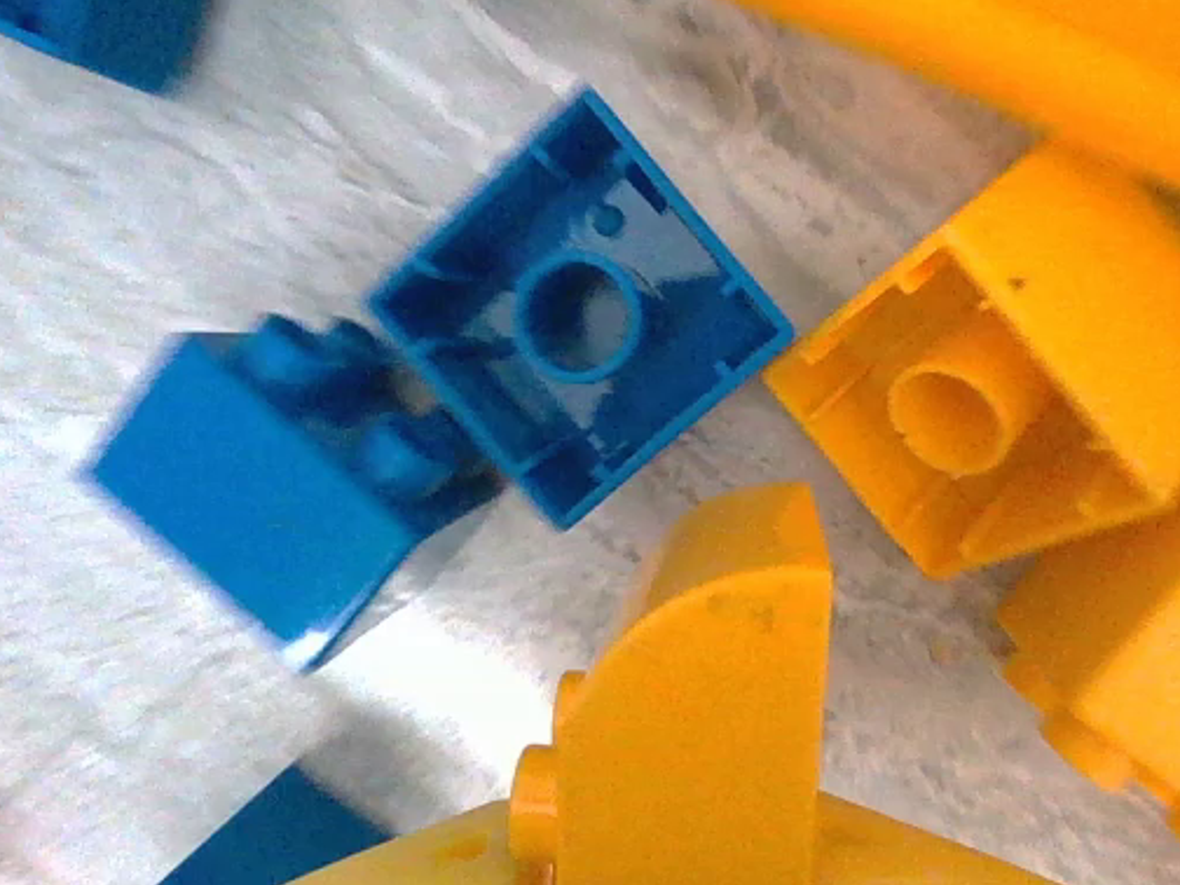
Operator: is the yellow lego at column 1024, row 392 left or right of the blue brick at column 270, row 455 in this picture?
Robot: right
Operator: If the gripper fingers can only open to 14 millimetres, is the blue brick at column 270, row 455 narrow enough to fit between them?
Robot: no
